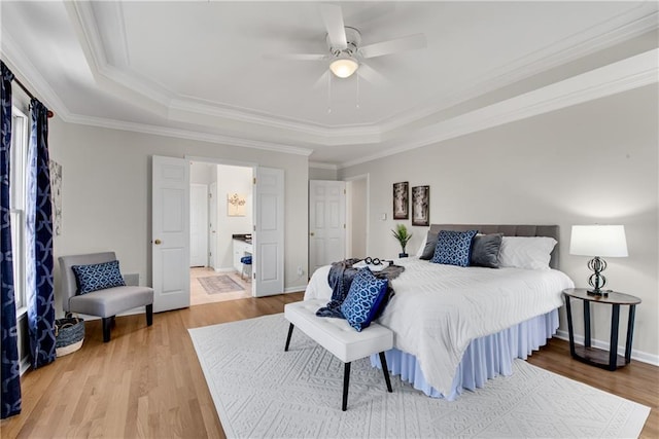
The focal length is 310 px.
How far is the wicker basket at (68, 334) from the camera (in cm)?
295.5
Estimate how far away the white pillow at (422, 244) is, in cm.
435.4
